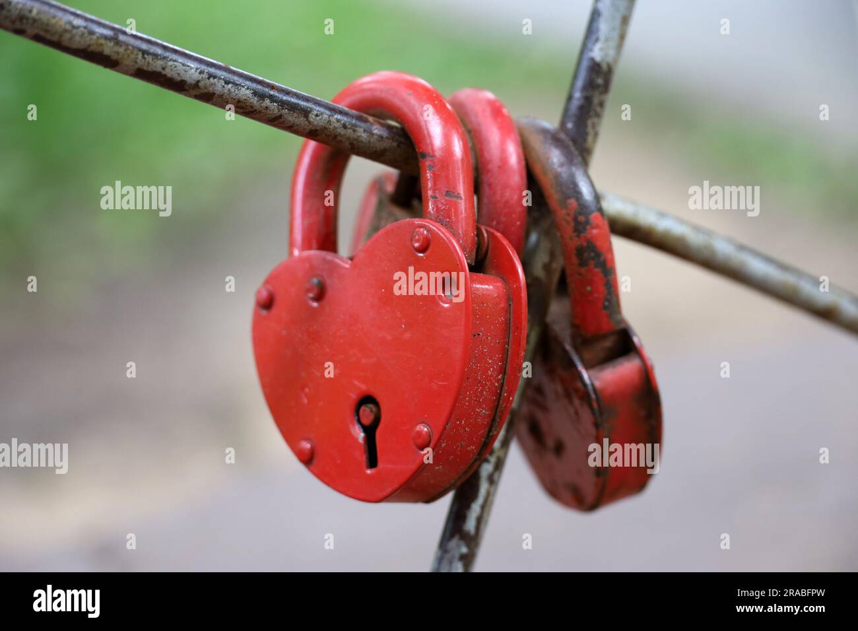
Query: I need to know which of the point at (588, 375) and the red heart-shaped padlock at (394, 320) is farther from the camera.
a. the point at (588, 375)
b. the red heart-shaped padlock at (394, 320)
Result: a.
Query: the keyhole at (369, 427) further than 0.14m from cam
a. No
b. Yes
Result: b.
